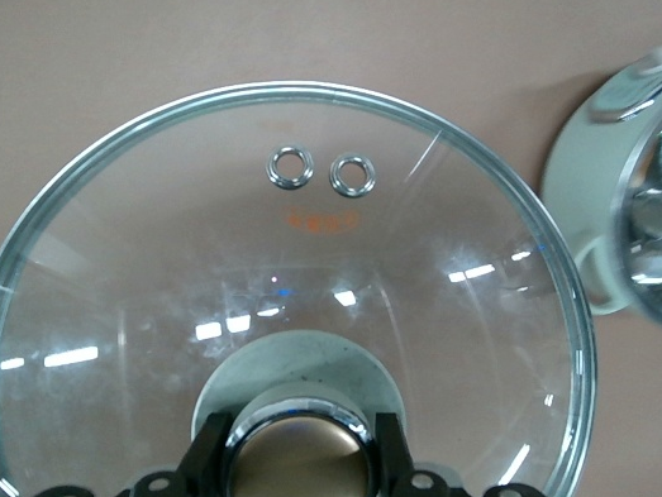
Tell me the distance from the viewpoint to the lid at pixel (279,273). In centimeters, please. Reply in plain English. Answer: Along the camera's viewing axis, the lid at pixel (279,273) is 18.7 cm out.
Which of these two is further from the camera: pixel (567,128), pixel (547,453)? Reply in plain English. Answer: Of pixel (567,128) and pixel (547,453), the camera is farther from pixel (567,128).
In terms of depth, which comes first from the camera: pixel (571,28) or pixel (29,216)? Reply in plain English. Answer: In the comparison between pixel (571,28) and pixel (29,216), the closer to the camera is pixel (29,216).
